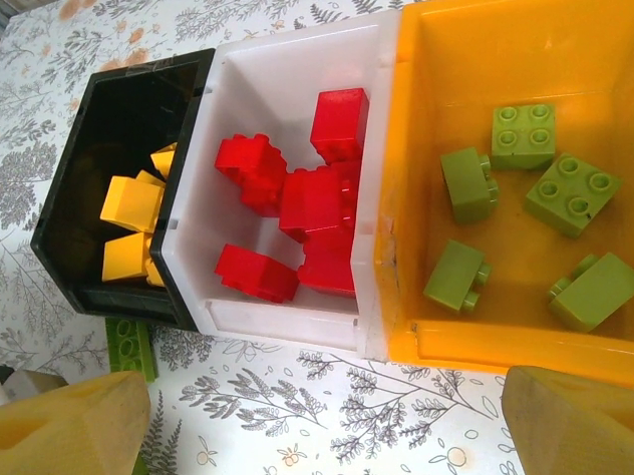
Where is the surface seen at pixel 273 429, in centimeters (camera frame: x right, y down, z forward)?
(-2.7, 11.9, 24.2)

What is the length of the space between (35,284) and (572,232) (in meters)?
0.443

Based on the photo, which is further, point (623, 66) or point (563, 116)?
point (563, 116)

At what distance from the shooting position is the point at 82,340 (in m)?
0.329

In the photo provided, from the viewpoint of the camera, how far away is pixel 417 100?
0.656 ft

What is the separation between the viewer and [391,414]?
21.9 cm

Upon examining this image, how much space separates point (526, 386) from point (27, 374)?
0.718ft

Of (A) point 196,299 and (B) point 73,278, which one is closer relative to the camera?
(A) point 196,299

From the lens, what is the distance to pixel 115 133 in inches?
12.34

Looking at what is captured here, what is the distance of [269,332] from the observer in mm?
225

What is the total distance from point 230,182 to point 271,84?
0.074 metres

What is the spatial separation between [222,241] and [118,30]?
0.369 m

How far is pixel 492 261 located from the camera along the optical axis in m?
0.219

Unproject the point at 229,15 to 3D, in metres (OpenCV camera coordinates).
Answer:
(-0.087, -0.221, 0.388)

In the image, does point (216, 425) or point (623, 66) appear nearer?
point (623, 66)

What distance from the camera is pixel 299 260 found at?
0.270 meters

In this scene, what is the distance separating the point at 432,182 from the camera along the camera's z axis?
0.245m
